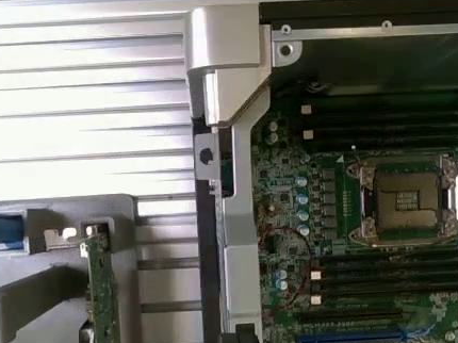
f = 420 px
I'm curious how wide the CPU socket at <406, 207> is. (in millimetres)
That'd be about 78 millimetres.
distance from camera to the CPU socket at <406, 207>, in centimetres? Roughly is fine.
The CPU socket at <406, 207> sits about 36 centimetres away.
